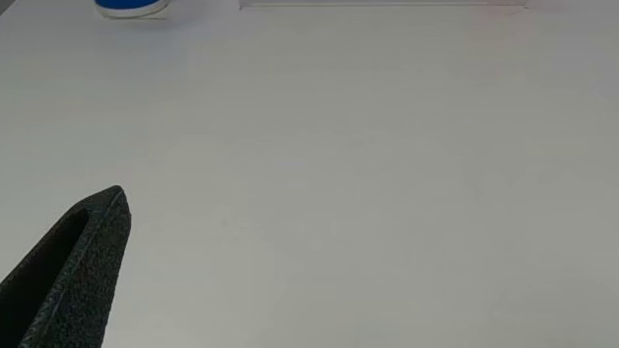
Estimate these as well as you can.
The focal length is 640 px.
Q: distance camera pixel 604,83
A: ~425mm
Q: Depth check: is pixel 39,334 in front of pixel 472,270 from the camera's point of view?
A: yes
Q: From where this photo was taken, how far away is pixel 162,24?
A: ~527mm
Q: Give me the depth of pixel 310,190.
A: ~342mm
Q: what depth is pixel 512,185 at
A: ~339mm
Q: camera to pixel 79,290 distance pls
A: ~97mm
